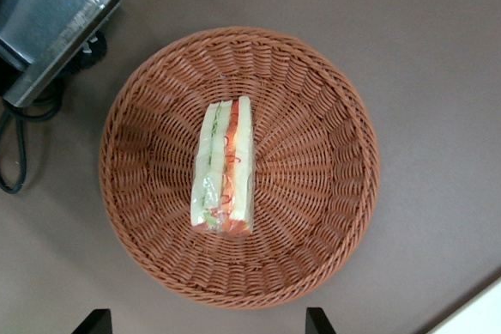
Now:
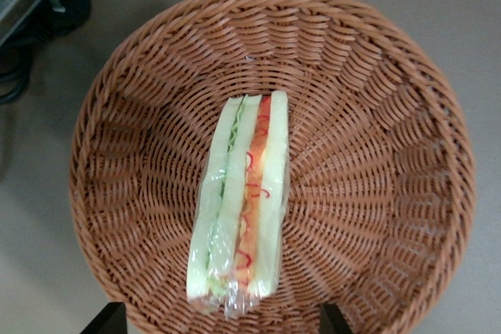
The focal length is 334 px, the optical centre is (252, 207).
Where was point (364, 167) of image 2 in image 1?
[308, 145]
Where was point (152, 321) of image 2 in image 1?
[164, 271]
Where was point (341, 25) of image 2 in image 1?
[279, 50]
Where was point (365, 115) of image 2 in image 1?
[306, 109]
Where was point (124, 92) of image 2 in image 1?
[137, 104]
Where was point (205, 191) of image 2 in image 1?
[198, 161]
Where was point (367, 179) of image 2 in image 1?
[311, 154]
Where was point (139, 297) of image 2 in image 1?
[153, 254]
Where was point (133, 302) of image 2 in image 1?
[149, 258]
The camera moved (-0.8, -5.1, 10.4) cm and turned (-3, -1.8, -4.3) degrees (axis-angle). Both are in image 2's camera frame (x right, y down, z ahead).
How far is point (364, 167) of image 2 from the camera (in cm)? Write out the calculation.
Match in image 1: (308, 145)
Lens distortion: small
Corrected for the turn = (308, 145) rotated by (3, 1.8, 4.3) degrees = (325, 131)
Shift in x = 325 − 364 = -39 px
Pixels from centre = 325 − 252 = 73 px
Depth = (focal length × move right − pixels from centre × move ahead) ÷ shift = (334 × (-0.8) − 73 × 10.4) ÷ (-39) = (-267.2 − 759.2) ÷ (-39) = -1026.4 ÷ (-39) = 26.3 cm
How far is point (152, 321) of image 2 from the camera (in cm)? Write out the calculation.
Match in image 1: (164, 271)
Lens distortion: small
Corrected for the turn = (164, 271) rotated by (3, 1.8, 4.3) degrees = (172, 246)
Shift in y = 246 − 321 = -75 px
Pixels from centre = 246 − 207 = 39 px
Depth = (focal length × move down − pixels from centre × move ahead) ÷ shift = (334 × (-5.1) − 39 × 10.4) ÷ (-75) = (-1703.4 − 405.6) ÷ (-75) = -2109 ÷ (-75) = 28.1 cm
